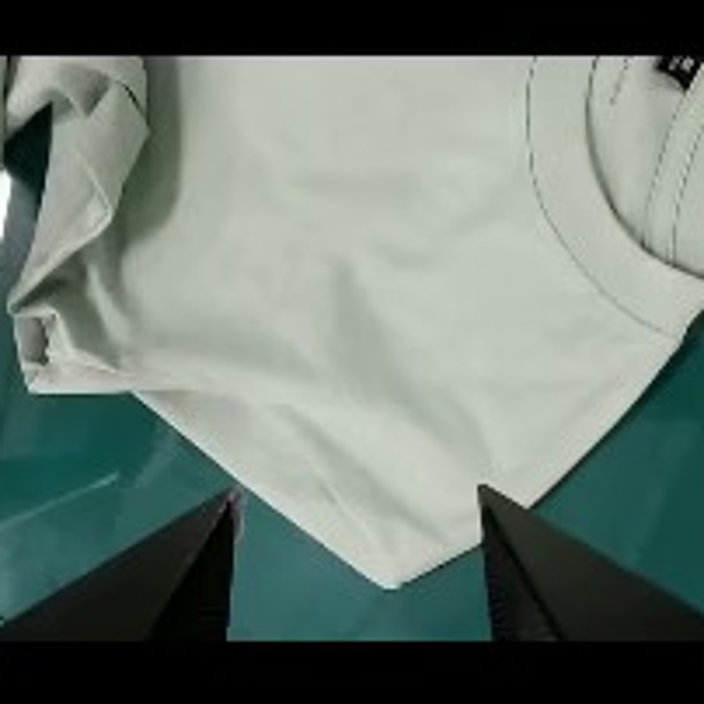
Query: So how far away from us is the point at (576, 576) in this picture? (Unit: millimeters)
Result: 120 mm
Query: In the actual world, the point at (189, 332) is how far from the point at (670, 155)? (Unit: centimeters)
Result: 24.6 cm
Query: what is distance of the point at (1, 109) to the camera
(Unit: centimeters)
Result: 47.2 cm
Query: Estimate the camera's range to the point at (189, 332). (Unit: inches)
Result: 16.9 in
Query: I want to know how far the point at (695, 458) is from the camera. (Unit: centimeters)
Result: 33.4 cm
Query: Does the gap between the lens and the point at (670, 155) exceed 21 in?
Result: No
